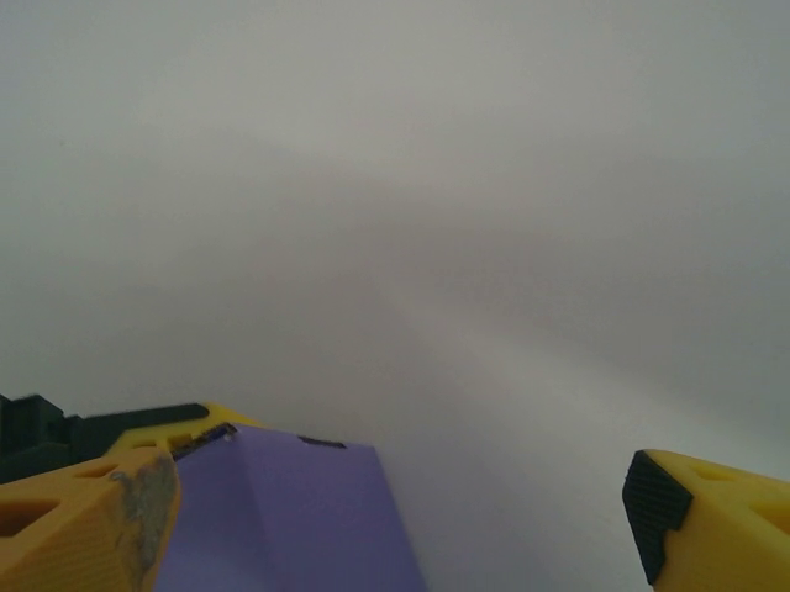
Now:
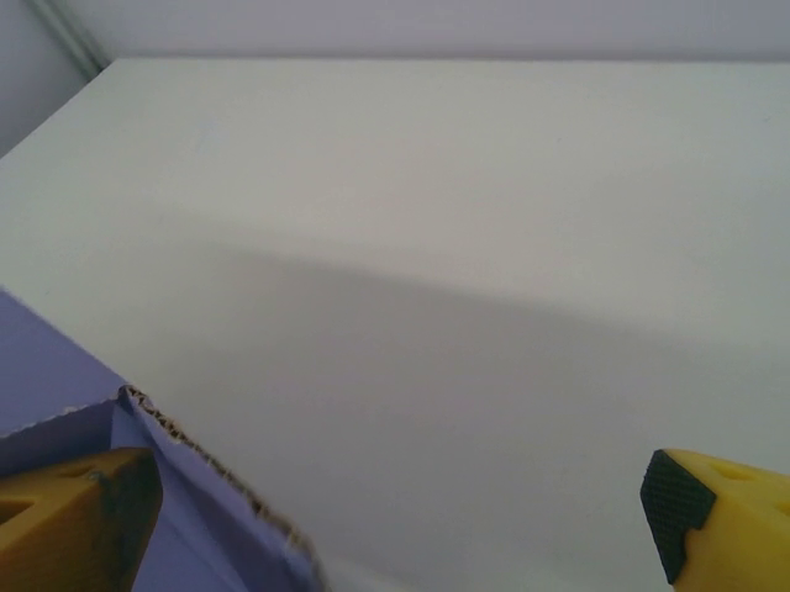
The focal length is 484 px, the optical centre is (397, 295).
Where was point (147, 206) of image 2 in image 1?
[157, 31]
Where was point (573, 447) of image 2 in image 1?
[661, 384]
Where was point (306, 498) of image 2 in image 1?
[338, 405]
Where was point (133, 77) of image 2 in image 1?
out of view
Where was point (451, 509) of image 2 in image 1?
[497, 439]
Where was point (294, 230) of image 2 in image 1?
[327, 64]
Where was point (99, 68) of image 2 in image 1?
out of view
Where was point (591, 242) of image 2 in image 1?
[742, 88]
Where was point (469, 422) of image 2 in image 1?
[530, 338]
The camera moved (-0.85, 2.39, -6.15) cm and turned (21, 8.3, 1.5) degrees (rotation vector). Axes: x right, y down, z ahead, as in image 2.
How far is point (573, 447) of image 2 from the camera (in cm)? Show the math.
Match in image 1: (661, 384)
Lens distortion: small
With the camera's turn undone = (661, 384) rotated by (-21, -8.3, -1.5) degrees = (610, 569)
Shift in y = 569 − 447 = 122 px
Pixels from centre = 569 − 295 = 274 px
Depth = (focal length × move down − pixels from centre × move ahead) ÷ shift = (484 × 2.39 − 274 × (-6.15)) ÷ 122 = (1156.76 − (-1685.1)) ÷ 122 = 2841.86 ÷ 122 = 23.3 cm
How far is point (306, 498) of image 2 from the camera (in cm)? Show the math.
Match in image 1: (338, 405)
Lens distortion: small
With the camera's turn undone = (338, 405) rotated by (-21, -8.3, -1.5) degrees = (253, 630)
Shift in y = 630 − 498 = 132 px
Pixels from centre = 630 − 295 = 335 px
Depth = (focal length × move down − pixels from centre × move ahead) ÷ shift = (484 × 2.39 − 335 × (-6.15)) ÷ 132 = (1156.76 − (-2060.25)) ÷ 132 = 3217.01 ÷ 132 = 24.4 cm
